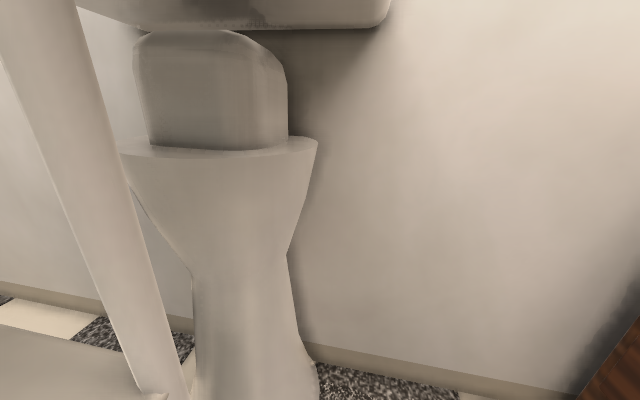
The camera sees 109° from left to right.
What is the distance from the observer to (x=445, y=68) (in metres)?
0.379

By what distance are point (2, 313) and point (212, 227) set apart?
1.198m

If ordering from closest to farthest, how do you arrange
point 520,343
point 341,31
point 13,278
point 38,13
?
point 38,13 < point 341,31 < point 520,343 < point 13,278

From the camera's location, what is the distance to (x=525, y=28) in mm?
344

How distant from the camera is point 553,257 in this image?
1.510 feet

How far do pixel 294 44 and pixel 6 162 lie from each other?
0.876 meters

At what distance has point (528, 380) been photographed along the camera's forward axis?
0.584m

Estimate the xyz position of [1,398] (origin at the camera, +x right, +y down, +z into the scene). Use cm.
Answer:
(-19.2, 11.9, 13.7)

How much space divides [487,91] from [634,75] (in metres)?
0.195

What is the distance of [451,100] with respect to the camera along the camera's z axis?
0.394 m

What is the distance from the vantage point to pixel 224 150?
28.9cm

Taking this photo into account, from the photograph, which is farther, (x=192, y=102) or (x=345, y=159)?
(x=345, y=159)

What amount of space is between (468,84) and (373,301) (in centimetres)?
50.7

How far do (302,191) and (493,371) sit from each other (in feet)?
2.311

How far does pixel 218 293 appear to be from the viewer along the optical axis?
0.382 m

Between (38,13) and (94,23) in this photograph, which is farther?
(94,23)

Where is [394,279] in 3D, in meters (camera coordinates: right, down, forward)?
(0.179, 0.191, 0.547)

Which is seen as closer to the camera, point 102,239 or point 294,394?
point 102,239

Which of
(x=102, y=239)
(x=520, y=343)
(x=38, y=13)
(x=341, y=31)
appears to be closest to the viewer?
(x=38, y=13)

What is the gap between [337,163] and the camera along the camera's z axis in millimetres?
470

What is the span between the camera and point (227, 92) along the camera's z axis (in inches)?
10.44

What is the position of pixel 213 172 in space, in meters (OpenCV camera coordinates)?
(-0.117, -0.030, 0.251)

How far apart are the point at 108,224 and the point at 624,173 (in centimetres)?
67.8
